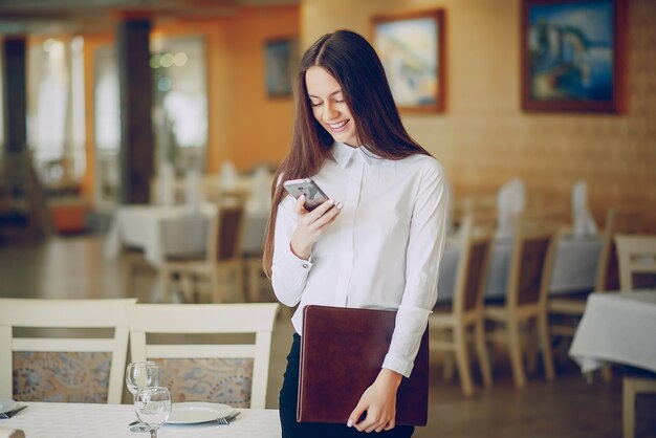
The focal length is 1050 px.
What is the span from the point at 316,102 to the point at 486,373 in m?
4.22

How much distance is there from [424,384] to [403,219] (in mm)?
341

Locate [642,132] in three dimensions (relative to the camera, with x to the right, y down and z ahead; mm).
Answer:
(2315, -636, 7750)

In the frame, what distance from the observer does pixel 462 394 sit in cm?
593

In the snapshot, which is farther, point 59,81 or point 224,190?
point 59,81

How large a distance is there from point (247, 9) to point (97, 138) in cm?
418

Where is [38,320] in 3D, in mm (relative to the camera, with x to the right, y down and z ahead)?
(-852, 297, 3100)

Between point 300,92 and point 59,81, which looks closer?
point 300,92

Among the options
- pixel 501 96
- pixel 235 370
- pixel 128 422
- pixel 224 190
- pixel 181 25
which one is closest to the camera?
pixel 128 422

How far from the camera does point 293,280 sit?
7.14 feet

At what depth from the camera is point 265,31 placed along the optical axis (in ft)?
50.9

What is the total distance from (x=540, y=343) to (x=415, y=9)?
4566 mm

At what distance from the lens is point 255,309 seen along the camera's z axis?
2943 mm

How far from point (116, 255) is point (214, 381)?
6.60m

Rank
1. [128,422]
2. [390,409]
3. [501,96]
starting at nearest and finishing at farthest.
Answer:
[390,409] → [128,422] → [501,96]

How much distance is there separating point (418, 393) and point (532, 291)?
14.1 feet

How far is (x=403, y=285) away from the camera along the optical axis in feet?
7.08

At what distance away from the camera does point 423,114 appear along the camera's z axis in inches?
401

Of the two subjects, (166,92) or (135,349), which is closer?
(135,349)

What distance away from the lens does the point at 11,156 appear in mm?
14852

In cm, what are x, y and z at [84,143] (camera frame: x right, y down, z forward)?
(-418, -130, 1809)

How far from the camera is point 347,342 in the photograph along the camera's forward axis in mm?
2098

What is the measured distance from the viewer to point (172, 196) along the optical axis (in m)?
10.4
